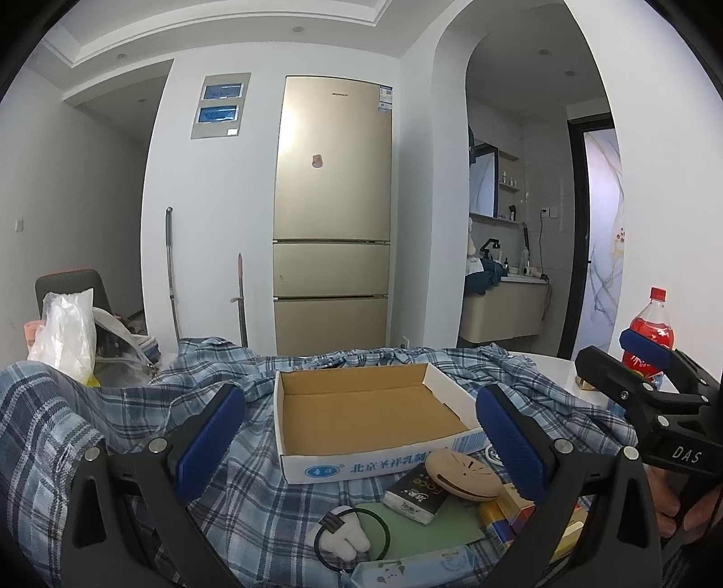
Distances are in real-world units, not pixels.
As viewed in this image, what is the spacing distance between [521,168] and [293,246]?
80.83 inches

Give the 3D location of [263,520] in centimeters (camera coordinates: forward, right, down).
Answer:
(17.2, -8.3, 18.1)

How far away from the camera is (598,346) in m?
1.43

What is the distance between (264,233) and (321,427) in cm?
145.0

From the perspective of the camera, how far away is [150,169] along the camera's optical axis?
1.23 metres

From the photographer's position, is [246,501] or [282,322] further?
[282,322]

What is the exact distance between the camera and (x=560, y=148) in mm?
1532

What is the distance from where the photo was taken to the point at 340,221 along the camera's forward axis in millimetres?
1160

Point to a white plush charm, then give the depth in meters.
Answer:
[348, 534], 0.150 meters

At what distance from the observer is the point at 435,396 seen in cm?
40.3

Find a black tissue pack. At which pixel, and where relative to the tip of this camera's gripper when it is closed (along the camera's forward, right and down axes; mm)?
(416,493), offset (60, 46, 123)

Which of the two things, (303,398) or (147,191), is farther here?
(147,191)

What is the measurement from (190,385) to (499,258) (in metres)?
2.14

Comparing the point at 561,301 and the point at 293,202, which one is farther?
the point at 561,301

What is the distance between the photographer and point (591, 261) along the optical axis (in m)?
1.47

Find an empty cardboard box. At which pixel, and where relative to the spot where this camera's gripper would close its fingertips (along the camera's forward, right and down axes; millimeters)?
(366, 407), offset (238, 7, 107)

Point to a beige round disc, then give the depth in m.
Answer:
(466,471), 0.206 m

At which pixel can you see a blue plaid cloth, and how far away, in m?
(253, 498), 0.188 m

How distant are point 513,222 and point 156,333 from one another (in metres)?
2.79

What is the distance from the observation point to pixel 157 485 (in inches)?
1.71

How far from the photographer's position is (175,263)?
1420mm

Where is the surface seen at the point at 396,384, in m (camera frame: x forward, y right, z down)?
(0.426, 0.055, 0.125)

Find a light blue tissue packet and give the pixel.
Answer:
(416,566)
